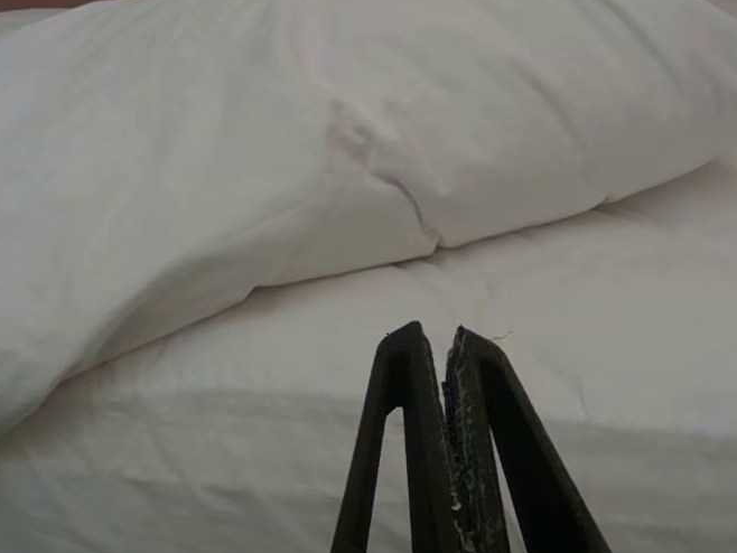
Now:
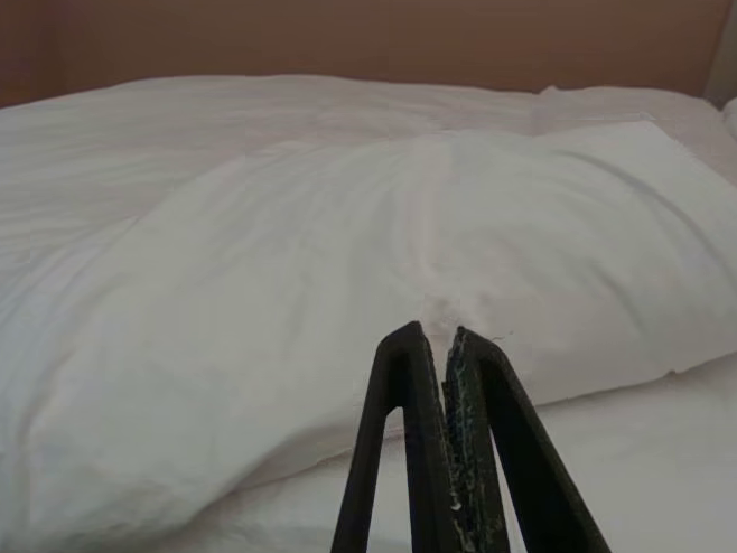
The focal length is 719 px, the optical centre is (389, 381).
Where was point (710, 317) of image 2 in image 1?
[650, 120]
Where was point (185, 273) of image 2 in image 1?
[21, 109]
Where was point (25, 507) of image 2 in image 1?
out of view
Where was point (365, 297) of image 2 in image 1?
[245, 109]
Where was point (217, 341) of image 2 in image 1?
[65, 176]
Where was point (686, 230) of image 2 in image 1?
[614, 18]
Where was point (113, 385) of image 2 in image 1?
out of view
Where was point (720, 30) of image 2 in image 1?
out of view
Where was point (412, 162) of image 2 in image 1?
out of view
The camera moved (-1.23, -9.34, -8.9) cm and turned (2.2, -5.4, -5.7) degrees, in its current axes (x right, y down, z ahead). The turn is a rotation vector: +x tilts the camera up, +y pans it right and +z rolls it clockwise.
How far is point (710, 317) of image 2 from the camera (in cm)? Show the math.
In image 1: (650, 120)
Lens distortion: small
Without the rotation = (650, 120) rotated by (-2.2, 5.4, 5.7) degrees = (750, 172)
Disparity in y = 172 − 317 = -145 px
Pixels from centre = 172 − 381 = -209 px
Depth = (focal length × move down − pixels from centre × move ahead) / disparity = (719 × (-9.34) − (-209) × (-8.9)) / (-145) = (-6715.46 − 1860.1) / (-145) = -8575.56 / (-145) = 59.1 cm
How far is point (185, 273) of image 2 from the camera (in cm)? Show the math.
In image 1: (21, 109)
Lens distortion: small
Without the rotation = (21, 109) rotated by (-2.2, 5.4, 5.7) degrees = (133, 120)
Disparity in y = 120 − 273 = -153 px
Pixels from centre = 120 − 381 = -261 px
Depth = (focal length × move down − pixels from centre × move ahead) / disparity = (719 × (-9.34) − (-261) × (-8.9)) / (-153) = (-6715.46 − 2322.9) / (-153) = -9038.36 / (-153) = 59.1 cm
